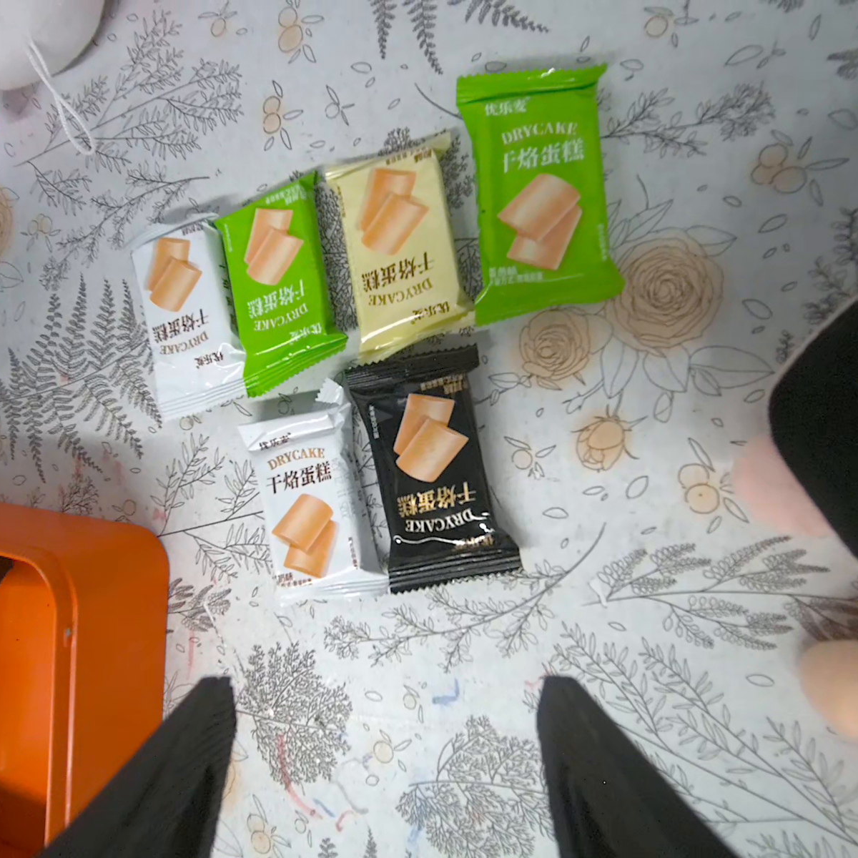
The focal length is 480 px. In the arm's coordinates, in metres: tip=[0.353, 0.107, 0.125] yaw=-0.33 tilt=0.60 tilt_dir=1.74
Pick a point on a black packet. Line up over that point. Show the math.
Black packet: pixel (452, 540)
Spot straight below the gripper: (466, 581)
Gap right in the image ≈ -0.005 m
Gap up in the image ≈ 0.015 m
Image right, in the arm's axes = (cos(yaw), sin(yaw)) = (cos(-0.33), sin(-0.33)) = (0.946, -0.324)
Image up, in the arm's axes = (-sin(yaw), cos(yaw)) = (0.324, 0.946)
Move = gap right · image right + gap up · image up = -0.005 · (0.946, -0.324) + 0.015 · (0.324, 0.946) = (0.000, 0.016) m
New position = tip + move = (0.353, 0.107) + (0.000, 0.016) = (0.353, 0.123) m
Distance to move = √(0.000² + 0.016²) = 0.016 m
Lined up before the move (within 0.02 m)? 0.016 < 0.02, so yes
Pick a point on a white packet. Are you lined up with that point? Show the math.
White packet: pixel (185, 287)
Spot straight below the gripper: (466, 581)
Gap right in the image ≈ -0.128 m
Gap up in the image ≈ 0.119 m
Image right, in the arm's axes = (cos(yaw), sin(yaw)) = (cos(-0.33), sin(-0.33)) = (0.946, -0.324)
Image up, in the arm's axes = (-sin(yaw), cos(yaw)) = (0.324, 0.946)
Move = gap right · image right + gap up · image up = -0.128 · (0.946, -0.324) + 0.119 · (0.324, 0.946) = (-0.083, 0.154) m
New position = tip + move = (0.353, 0.107) + (-0.083, 0.154) = (0.270, 0.261) m
Distance to move = √((-0.083)² + 0.154²) = 0.175 m
Lined up (within 0.02 m)? 0.175 ≥ 0.02, so no
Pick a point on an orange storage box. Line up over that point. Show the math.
Orange storage box: pixel (71, 648)
Spot straight below the gripper: (466, 581)
Gap right in the image ≈ -0.154 m
Gap up in the image ≈ -0.028 m
Image right, in the arm's axes = (cos(yaw), sin(yaw)) = (cos(-0.33), sin(-0.33)) = (0.946, -0.324)
Image up, in the arm's axes = (-sin(yaw), cos(yaw)) = (0.324, 0.946)
Move = gap right · image right + gap up · image up = -0.154 · (0.946, -0.324) + (-0.028) · (0.324, 0.946) = (-0.155, 0.023) m
New position = tip + move = (0.353, 0.107) + (-0.155, 0.023) = (0.198, 0.130) m
Distance to move = √((-0.155)² + 0.023²) = 0.157 m
Lined up before the move (within 0.02 m)? 0.157 ≥ 0.02, so no
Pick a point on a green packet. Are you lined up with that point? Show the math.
Green packet: pixel (528, 111)
Spot straight below the gripper: (466, 581)
Gap right in the image ≈ 0.026 m
Gap up in the image ≈ 0.162 m
Image right, in the arm's axes = (cos(yaw), sin(yaw)) = (cos(-0.33), sin(-0.33)) = (0.946, -0.324)
Image up, in the arm's axes = (-sin(yaw), cos(yaw)) = (0.324, 0.946)
Move = gap right · image right + gap up · image up = 0.026 · (0.946, -0.324) + 0.162 · (0.324, 0.946) = (0.077, 0.145) m
New position = tip + move = (0.353, 0.107) + (0.077, 0.145) = (0.430, 0.252) m
Distance to move = √(0.077² + 0.145²) = 0.164 m
Lined up (within 0.02 m)? 0.164 ≥ 0.02, so no
